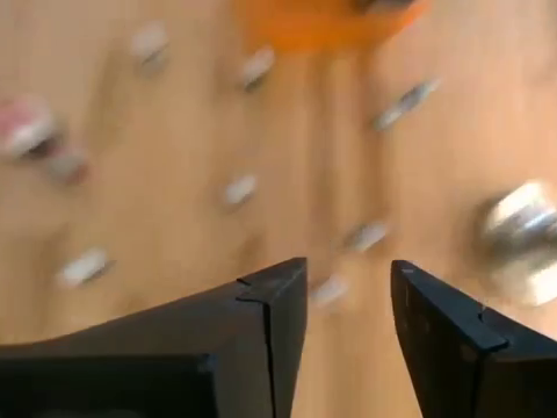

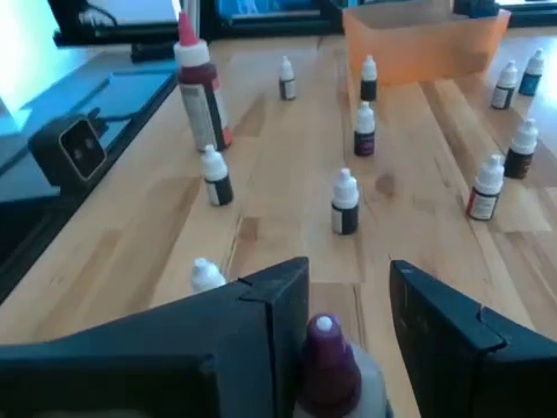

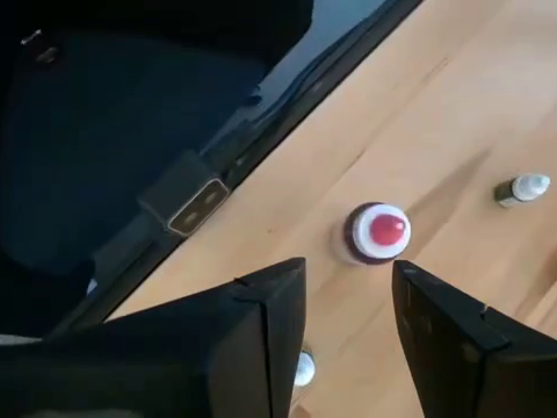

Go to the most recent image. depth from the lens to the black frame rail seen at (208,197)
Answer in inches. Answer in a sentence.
The black frame rail seen at (208,197) appears at a camera distance of 9.5 in.
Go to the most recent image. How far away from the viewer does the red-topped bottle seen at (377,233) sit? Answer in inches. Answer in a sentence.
The red-topped bottle seen at (377,233) appears at a camera distance of 6.9 in.
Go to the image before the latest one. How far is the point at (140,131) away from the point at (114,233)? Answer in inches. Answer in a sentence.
The segment joining the point at (140,131) and the point at (114,233) has a length of 6.3 in.
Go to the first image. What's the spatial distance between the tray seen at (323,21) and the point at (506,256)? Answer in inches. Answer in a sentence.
Measured point to point, the tray seen at (323,21) and the point at (506,256) are 12.1 in apart.
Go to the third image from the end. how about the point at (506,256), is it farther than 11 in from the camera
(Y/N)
Y.
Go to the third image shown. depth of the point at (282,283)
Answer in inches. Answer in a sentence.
The camera sees the point at (282,283) at a depth of 3.2 in.
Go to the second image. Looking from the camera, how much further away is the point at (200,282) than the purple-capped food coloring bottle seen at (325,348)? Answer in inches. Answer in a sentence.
Taking the purple-capped food coloring bottle seen at (325,348) as the reference, the point at (200,282) is farther away by 5.0 in.
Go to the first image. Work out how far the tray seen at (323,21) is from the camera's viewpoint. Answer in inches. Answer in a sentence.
The distance between the lens and the tray seen at (323,21) is 14.7 in.
